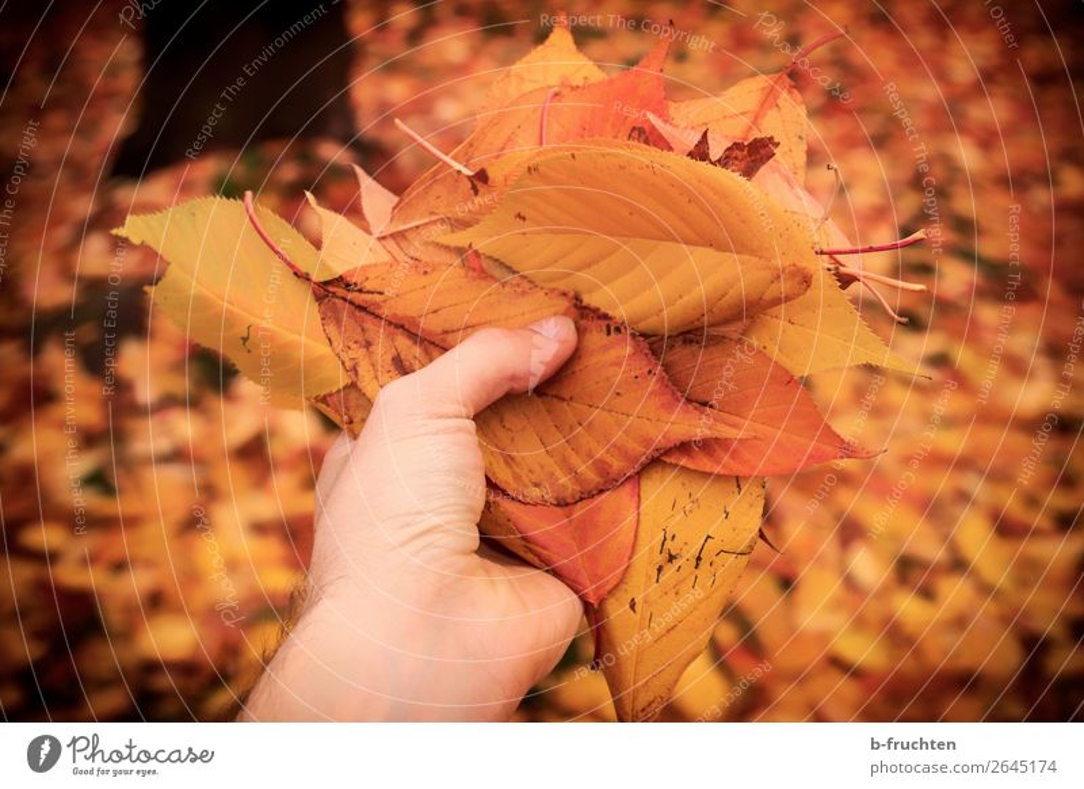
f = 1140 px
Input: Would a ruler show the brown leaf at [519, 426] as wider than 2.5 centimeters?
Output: yes
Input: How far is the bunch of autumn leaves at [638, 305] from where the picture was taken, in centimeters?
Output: 32.5 centimeters, roughly.
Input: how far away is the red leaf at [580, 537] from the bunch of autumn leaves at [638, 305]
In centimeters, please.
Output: Around 6.8 centimeters.
